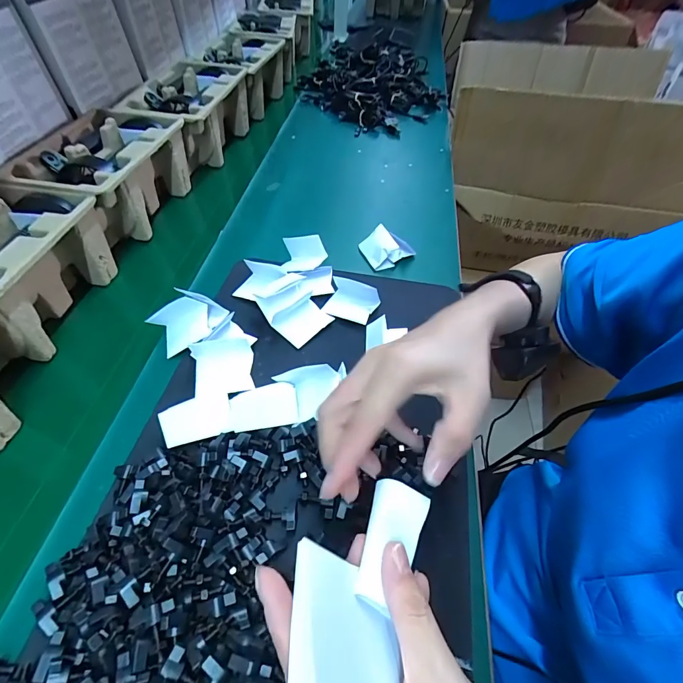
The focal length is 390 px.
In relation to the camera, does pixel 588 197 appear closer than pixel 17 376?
No

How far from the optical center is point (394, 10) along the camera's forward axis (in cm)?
127.4

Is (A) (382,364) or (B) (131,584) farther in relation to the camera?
(B) (131,584)

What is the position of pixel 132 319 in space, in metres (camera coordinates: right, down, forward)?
(-0.297, -0.031, 0.548)

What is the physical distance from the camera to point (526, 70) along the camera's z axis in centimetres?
109.6

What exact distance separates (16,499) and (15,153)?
0.426m

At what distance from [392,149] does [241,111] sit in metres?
0.305

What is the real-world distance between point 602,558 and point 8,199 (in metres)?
0.673

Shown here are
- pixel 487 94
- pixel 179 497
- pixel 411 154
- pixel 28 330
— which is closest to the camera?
pixel 179 497

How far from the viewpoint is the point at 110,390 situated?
0.498 meters

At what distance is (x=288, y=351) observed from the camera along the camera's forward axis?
428 mm

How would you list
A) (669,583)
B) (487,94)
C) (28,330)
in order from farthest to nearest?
(487,94), (28,330), (669,583)

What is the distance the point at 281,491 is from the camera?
335mm

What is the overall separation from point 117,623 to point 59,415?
268mm

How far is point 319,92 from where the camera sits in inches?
34.51

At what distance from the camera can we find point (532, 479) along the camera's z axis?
1.404ft

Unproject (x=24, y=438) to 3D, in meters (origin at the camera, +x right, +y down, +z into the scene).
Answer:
(-0.324, 0.100, 0.394)

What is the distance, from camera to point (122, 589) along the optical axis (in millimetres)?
255

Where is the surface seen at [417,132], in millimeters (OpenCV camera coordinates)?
(157, -433, 798)

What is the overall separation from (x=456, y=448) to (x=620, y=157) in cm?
76.2

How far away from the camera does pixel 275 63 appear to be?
31.74 inches

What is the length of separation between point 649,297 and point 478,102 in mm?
545

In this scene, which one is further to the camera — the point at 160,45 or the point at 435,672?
the point at 160,45
